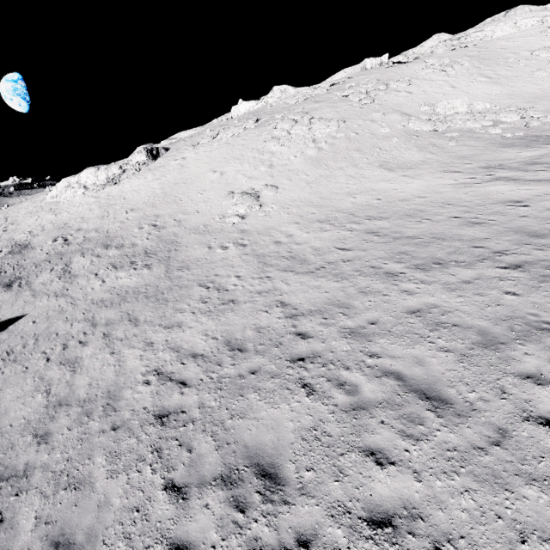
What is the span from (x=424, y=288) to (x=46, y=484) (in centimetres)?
1229

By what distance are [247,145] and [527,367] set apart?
93.5 feet

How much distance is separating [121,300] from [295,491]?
39.8 ft

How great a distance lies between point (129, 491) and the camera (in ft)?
20.3

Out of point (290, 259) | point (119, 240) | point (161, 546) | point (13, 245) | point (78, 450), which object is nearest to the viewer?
point (161, 546)

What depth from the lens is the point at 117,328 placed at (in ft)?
39.2

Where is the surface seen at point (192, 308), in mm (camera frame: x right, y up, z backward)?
(-3640, -1490, -12070)

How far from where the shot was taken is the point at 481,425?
5.76 m

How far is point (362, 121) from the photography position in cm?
2631

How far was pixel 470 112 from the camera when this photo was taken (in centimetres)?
2477

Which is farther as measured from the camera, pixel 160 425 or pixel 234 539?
pixel 160 425

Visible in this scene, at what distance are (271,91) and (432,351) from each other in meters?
47.0

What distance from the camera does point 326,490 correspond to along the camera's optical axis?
5406 millimetres

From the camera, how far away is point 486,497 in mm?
4805

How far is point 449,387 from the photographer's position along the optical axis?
6.61 metres

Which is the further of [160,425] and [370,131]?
[370,131]

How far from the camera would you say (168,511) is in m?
5.68

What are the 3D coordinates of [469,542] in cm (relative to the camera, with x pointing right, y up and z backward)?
(311, -428, -439)

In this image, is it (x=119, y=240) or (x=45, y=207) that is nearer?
(x=119, y=240)

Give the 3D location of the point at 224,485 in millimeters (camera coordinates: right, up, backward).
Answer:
(-1076, -4498, -5887)

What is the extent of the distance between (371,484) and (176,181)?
27.9m

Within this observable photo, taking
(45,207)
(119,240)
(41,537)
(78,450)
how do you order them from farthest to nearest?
1. (45,207)
2. (119,240)
3. (78,450)
4. (41,537)

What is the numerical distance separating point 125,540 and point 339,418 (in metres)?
4.99
